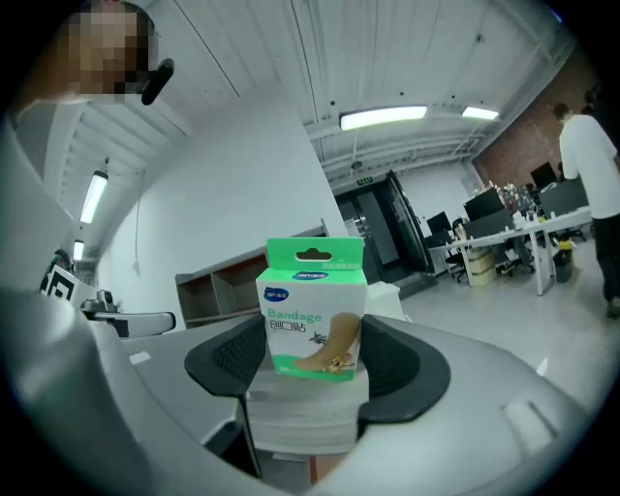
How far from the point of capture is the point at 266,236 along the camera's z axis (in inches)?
27.56

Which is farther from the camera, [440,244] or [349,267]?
[440,244]

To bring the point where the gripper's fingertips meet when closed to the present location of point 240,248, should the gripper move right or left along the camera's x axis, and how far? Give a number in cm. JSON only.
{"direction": "left", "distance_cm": 35.9}

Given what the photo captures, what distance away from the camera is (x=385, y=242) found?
3039 millimetres

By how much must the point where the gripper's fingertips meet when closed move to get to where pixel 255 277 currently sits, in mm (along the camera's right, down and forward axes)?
(-264, 107, 572)

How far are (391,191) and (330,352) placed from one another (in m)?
3.251

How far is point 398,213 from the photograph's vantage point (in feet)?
8.680

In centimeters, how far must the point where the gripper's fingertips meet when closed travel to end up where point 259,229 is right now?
67.1

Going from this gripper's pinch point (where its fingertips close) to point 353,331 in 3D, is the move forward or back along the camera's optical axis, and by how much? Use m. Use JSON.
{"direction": "back", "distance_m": 0.029}

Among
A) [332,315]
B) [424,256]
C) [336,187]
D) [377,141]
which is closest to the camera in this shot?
[332,315]

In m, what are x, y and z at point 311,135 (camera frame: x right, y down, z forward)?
(0.016, -1.349, 1.521)

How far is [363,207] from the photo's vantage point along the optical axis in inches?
126.55

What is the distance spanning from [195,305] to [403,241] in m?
3.463

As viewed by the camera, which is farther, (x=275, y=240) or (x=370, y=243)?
(x=370, y=243)

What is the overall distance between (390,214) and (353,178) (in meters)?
1.229

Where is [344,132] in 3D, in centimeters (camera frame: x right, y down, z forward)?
(48.4, -159.9, 171.2)

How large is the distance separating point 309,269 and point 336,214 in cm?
60.4

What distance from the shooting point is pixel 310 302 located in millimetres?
74

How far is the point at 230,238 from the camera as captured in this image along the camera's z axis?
737mm

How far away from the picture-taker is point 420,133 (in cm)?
175.3

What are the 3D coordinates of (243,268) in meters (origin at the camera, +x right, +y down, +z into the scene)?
(-0.336, 0.120, 0.688)

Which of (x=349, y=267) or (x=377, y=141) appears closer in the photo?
(x=349, y=267)

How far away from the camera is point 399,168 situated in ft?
8.320

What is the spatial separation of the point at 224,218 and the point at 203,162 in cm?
57.9

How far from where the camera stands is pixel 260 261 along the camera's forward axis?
0.662m

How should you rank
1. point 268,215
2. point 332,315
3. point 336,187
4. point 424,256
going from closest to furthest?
point 332,315
point 268,215
point 424,256
point 336,187

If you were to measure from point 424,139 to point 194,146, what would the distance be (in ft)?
10.836
